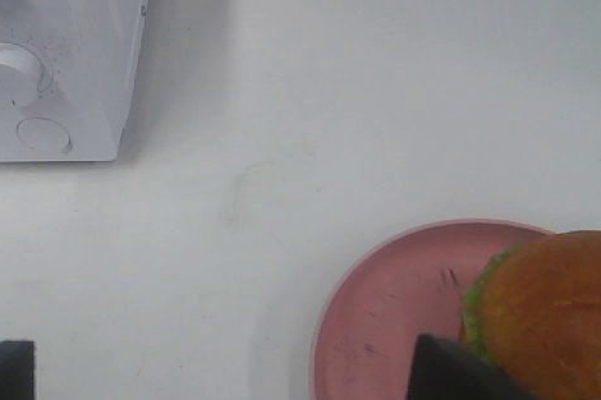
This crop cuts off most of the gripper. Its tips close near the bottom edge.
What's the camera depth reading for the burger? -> 284 mm from the camera.
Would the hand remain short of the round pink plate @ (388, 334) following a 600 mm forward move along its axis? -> no
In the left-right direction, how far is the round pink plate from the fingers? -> It's 105 mm to the right.
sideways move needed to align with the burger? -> Roughly 155 mm to the right.
